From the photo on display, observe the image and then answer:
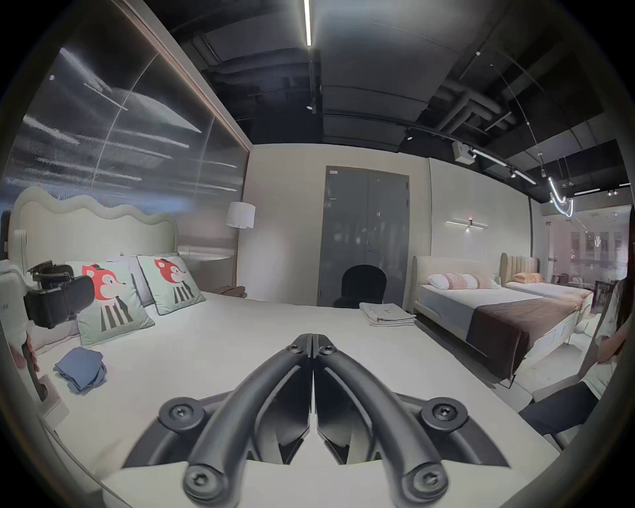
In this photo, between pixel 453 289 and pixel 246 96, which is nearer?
pixel 453 289

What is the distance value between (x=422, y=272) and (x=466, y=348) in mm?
1451

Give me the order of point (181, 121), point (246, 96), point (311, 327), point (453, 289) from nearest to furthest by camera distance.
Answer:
point (311, 327)
point (181, 121)
point (453, 289)
point (246, 96)

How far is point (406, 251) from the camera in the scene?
2.89 m

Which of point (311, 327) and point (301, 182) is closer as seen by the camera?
point (311, 327)

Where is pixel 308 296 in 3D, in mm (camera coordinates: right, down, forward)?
(-141, 654, 2939)

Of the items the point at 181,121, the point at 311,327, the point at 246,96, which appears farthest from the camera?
the point at 246,96

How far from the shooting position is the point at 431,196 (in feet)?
9.26

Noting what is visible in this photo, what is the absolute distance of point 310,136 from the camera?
289.8 centimetres

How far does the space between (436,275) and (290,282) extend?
2296 mm

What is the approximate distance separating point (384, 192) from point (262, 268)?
2.35m

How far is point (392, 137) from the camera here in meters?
2.48

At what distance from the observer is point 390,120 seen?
6.642 ft

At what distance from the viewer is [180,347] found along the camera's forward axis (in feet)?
1.84

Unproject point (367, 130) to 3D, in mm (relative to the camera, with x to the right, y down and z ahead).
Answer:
(765, -1900, 2410)

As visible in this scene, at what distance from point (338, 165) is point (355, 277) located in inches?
76.31

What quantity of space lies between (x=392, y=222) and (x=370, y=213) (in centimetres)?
39.2

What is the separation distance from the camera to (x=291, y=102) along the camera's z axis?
278.8cm

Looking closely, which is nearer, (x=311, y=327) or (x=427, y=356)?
(x=427, y=356)

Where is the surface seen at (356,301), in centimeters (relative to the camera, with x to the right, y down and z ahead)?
(40.0, 47.9, 187.7)

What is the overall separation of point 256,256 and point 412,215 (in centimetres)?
267.7

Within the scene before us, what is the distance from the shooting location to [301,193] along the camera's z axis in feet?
9.57

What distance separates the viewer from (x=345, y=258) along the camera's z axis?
9.589 ft
